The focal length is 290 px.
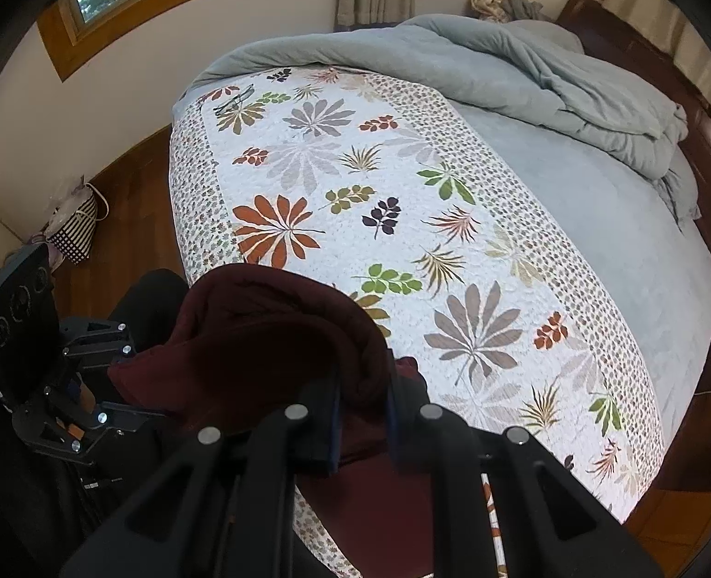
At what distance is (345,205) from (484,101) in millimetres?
578

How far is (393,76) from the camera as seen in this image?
0.646 metres

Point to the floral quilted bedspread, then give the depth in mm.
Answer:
[408,194], 544 mm

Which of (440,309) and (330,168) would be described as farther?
(330,168)

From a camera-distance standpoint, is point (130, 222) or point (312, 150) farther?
point (130, 222)

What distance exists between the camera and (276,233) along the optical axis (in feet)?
1.601

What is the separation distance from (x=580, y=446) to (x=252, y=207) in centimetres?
77.4

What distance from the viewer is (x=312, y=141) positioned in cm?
57.4

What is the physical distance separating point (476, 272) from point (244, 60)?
3.045 ft

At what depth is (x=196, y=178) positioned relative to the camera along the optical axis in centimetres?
54.1

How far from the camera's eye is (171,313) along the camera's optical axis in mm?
421

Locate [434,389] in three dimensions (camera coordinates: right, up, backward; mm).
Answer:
(120, -152, -399)

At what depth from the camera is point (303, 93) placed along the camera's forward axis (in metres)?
0.640

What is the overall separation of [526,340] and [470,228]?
243 millimetres

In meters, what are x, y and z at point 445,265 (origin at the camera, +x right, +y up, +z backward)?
(0.161, 0.042, -0.490)

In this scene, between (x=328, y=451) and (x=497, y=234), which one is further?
(x=497, y=234)

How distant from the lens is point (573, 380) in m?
0.389

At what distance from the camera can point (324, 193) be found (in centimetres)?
52.6
